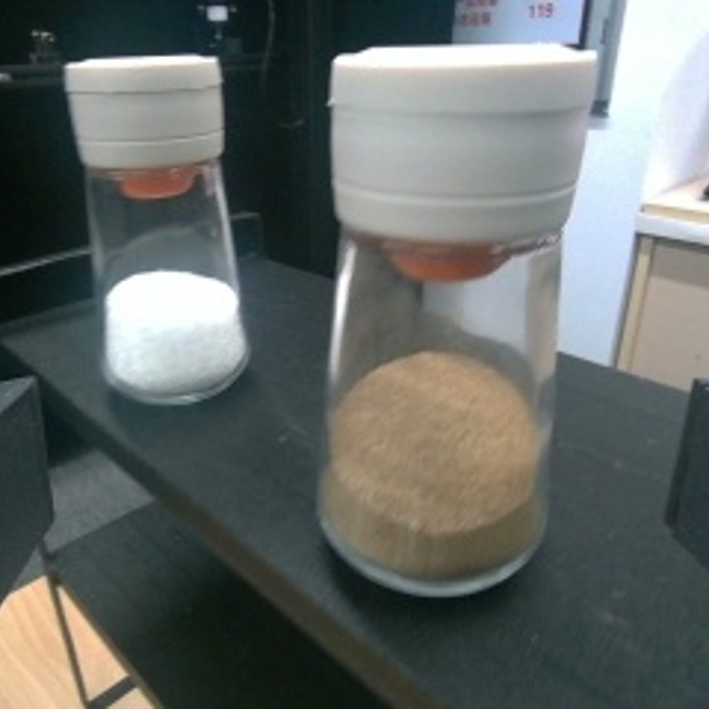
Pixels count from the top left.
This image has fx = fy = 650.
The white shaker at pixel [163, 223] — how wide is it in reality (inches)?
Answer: 2.3 in
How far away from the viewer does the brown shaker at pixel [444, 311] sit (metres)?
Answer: 0.153 m
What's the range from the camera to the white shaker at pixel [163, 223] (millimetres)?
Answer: 255 mm
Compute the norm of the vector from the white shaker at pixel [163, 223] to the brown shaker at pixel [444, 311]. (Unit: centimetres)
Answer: 14.2 cm
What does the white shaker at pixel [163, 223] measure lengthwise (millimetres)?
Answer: 140 mm
